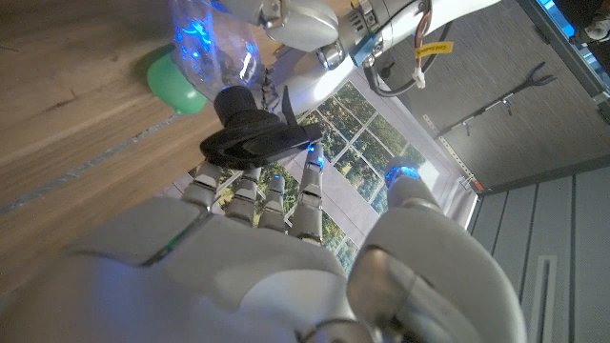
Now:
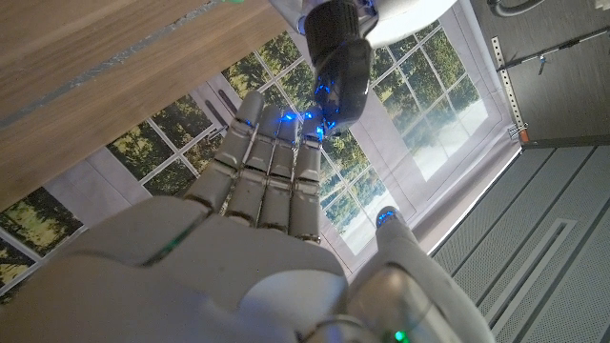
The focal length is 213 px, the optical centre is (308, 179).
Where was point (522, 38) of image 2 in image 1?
[445, 113]
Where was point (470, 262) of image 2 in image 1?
hidden
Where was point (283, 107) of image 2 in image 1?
hidden
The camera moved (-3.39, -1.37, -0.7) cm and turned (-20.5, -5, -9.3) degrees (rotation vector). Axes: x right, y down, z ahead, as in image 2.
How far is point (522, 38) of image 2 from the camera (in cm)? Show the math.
In image 1: (445, 113)
Lens distortion: small, but non-square pixels can throw off triangulation
Estimated depth ≈ 148.9 cm
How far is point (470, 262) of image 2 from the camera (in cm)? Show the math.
In image 1: hidden, so can't triangulate
Estimated depth ≈ 133.3 cm
